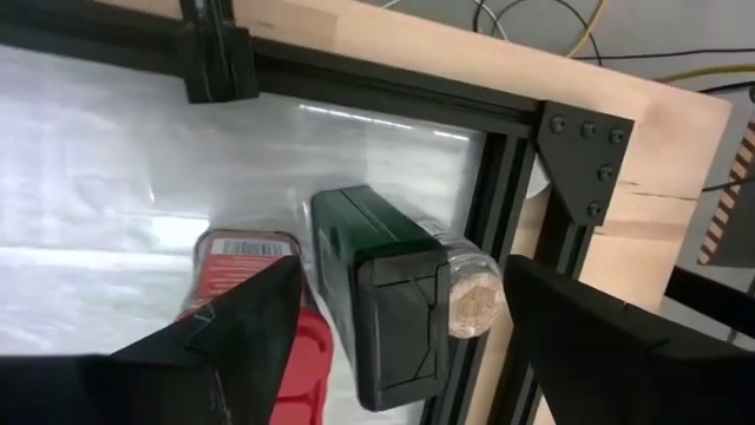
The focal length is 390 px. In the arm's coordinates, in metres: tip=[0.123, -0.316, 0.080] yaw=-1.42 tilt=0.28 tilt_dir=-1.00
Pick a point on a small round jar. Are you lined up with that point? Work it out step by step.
Small round jar: pixel (468, 293)
Going straight down, the gripper lands at: (400, 263)
Offset right in the picture ≈ 0.036 m
Offset up in the picture ≈ -0.024 m
Picture right, in the arm's axes = (cos(yaw), sin(yaw)) = (cos(-1.42), sin(-1.42)) = (0.150, -0.989)
Picture up, in the arm's axes = (-sin(yaw), cos(yaw)) = (0.989, 0.150)
Move = offset right × picture right + offset up × picture up = 0.036 × (0.150, -0.989) + (-0.024) × (0.989, 0.150) = (-0.018, -0.039) m
Target = tip + move = (0.123, -0.316) + (-0.018, -0.039) = (0.105, -0.355) m
Distance to move = √((-0.018)² + (-0.039)²) = 0.043 m
Lined up (within 0.02 m)? 0.043 ≥ 0.02, so no
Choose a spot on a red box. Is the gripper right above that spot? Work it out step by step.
Red box: pixel (229, 272)
Going straight down, the gripper lands at: (400, 263)
Offset right in the picture ≈ -0.054 m
Offset up in the picture ≈ -0.010 m
Picture right, in the arm's axes = (cos(yaw), sin(yaw)) = (cos(-1.42), sin(-1.42)) = (0.150, -0.989)
Picture up, in the arm's axes = (-sin(yaw), cos(yaw)) = (0.989, 0.150)
Move = offset right × picture right + offset up × picture up = -0.054 × (0.150, -0.989) + (-0.010) × (0.989, 0.150) = (-0.018, 0.052) m
Target = tip + move = (0.123, -0.316) + (-0.018, 0.052) = (0.105, -0.264) m
Distance to move = √((-0.018)² + 0.052²) = 0.055 m
Lined up (within 0.02 m)? 0.055 ≥ 0.02, so no
